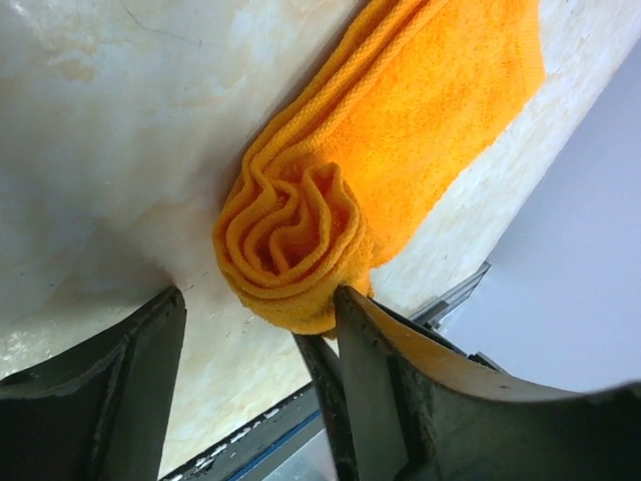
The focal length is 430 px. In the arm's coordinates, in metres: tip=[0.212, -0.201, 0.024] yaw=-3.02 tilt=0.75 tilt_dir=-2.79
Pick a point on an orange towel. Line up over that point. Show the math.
Orange towel: at (428, 79)
Going straight down, the gripper lands at: (256, 296)
Error right in the image ≈ 0.093 m
Error up in the image ≈ 0.051 m
Image right, in the arm's axes = (cos(yaw), sin(yaw)) = (cos(-3.02), sin(-3.02)) = (-0.993, -0.121)
Image up, in the arm's axes = (-sin(yaw), cos(yaw)) = (0.121, -0.993)
Move = error right · image right + error up · image up = 0.093 · (-0.993, -0.121) + 0.051 · (0.121, -0.993) = (-0.086, -0.062) m
Target = tip + move = (0.212, -0.201) + (-0.086, -0.062) = (0.126, -0.263) m
Length of the move = √((-0.086)² + (-0.062)²) = 0.106 m
Lined up to begin with (within 0.02 m)? 0.106 ≥ 0.02, so no
